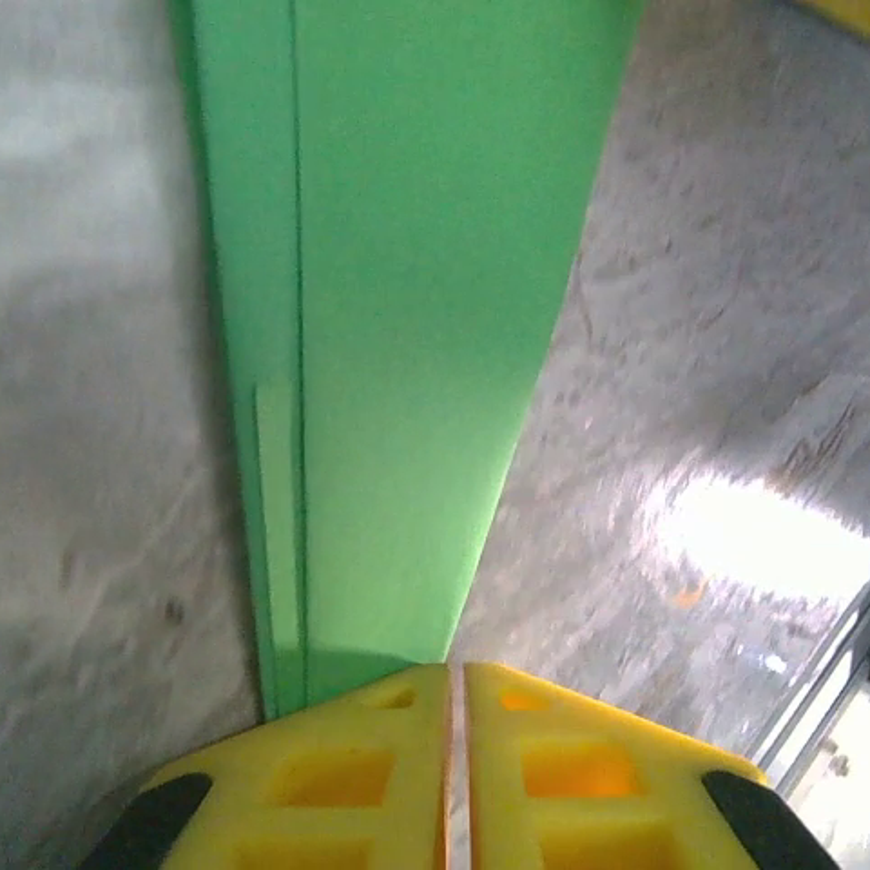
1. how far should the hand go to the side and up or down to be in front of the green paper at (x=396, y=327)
left 0.6 cm / up 5.0 cm
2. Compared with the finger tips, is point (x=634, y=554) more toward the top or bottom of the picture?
top
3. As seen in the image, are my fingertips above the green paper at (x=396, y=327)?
no
